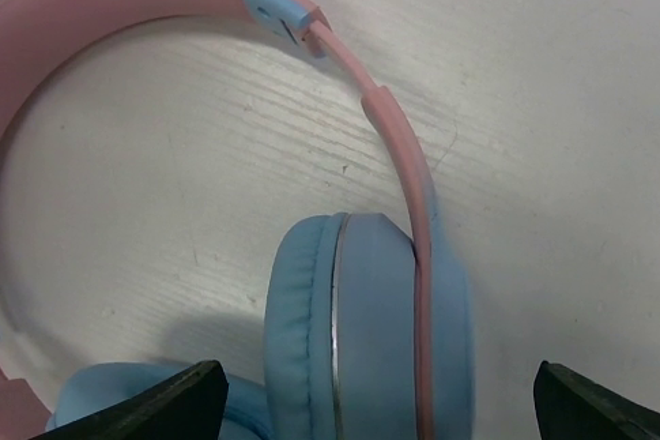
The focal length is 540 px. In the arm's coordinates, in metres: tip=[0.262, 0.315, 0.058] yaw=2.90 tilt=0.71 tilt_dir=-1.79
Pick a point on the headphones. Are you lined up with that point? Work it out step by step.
Headphones: pixel (364, 409)
Where the gripper would land, going straight down: (376, 373)
Error right in the picture ≈ -0.002 m
Error up in the picture ≈ -0.003 m
Picture right, in the arm's axes = (cos(yaw), sin(yaw)) = (cos(2.90), sin(2.90)) = (-0.971, 0.239)
Picture up, in the arm's axes = (-sin(yaw), cos(yaw)) = (-0.239, -0.971)
Move = error right * picture right + error up * picture up = -0.002 * (-0.971, 0.239) + (-0.003) * (-0.239, -0.971) = (0.003, 0.002) m
Goal = tip + move = (0.262, 0.315) + (0.003, 0.002) = (0.265, 0.317) m
Length of the move = sqrt(0.003^2 + 0.002^2) = 0.004 m
Lined up (within 0.02 m)? 0.004 < 0.02, so yes
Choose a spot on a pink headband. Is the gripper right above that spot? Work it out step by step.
Pink headband: pixel (52, 15)
Where the gripper would land, going straight down: (376, 373)
Error right in the picture ≈ -0.104 m
Error up in the picture ≈ 0.109 m
Picture right, in the arm's axes = (cos(yaw), sin(yaw)) = (cos(2.90), sin(2.90)) = (-0.971, 0.239)
Picture up, in the arm's axes = (-sin(yaw), cos(yaw)) = (-0.239, -0.971)
Move = error right * picture right + error up * picture up = -0.104 * (-0.971, 0.239) + 0.109 * (-0.239, -0.971) = (0.075, -0.131) m
Goal = tip + move = (0.262, 0.315) + (0.075, -0.131) = (0.337, 0.184) m
Length of the move = sqrt(0.075^2 + (-0.131)^2) = 0.151 m
Lined up (within 0.02 m)? 0.151 >= 0.02, so no
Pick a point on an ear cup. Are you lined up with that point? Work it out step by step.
Ear cup: pixel (297, 338)
Where the gripper would land, going straight down: (376, 373)
Error right in the picture ≈ -0.018 m
Error up in the picture ≈ 0.014 m
Picture right, in the arm's axes = (cos(yaw), sin(yaw)) = (cos(2.90), sin(2.90)) = (-0.971, 0.239)
Picture up, in the arm's axes = (-sin(yaw), cos(yaw)) = (-0.239, -0.971)
Move = error right * picture right + error up * picture up = -0.018 * (-0.971, 0.239) + 0.014 * (-0.239, -0.971) = (0.014, -0.018) m
Goal = tip + move = (0.262, 0.315) + (0.014, -0.018) = (0.276, 0.297) m
Length of the move = sqrt(0.014^2 + (-0.018)^2) = 0.023 m
Lined up (within 0.02 m)? 0.023 >= 0.02, so no
